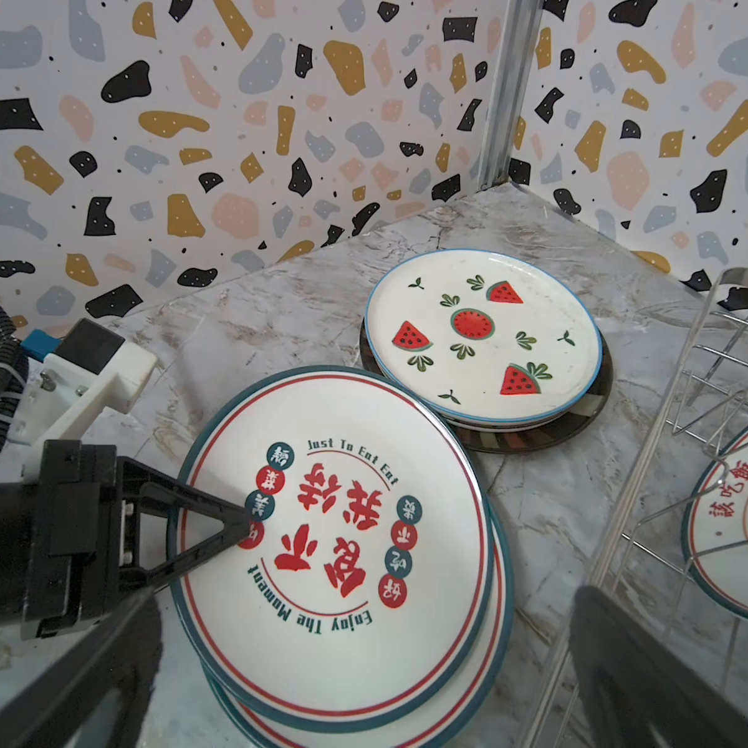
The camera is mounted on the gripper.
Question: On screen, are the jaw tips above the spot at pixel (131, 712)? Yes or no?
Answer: yes

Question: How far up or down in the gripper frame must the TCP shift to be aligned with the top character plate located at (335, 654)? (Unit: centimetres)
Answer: down 15.1 centimetres

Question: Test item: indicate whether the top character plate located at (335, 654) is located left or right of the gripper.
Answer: left

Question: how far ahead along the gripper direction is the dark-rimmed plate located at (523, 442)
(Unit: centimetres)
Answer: 19.8 centimetres

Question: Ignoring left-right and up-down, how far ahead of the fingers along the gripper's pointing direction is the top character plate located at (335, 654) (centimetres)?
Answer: 8.1 centimetres

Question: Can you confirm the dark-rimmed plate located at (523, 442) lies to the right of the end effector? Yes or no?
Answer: yes

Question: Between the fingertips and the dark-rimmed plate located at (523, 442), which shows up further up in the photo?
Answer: the dark-rimmed plate located at (523, 442)

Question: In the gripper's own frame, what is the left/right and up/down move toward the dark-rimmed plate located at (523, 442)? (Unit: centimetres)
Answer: right 12.1 centimetres / down 10.0 centimetres

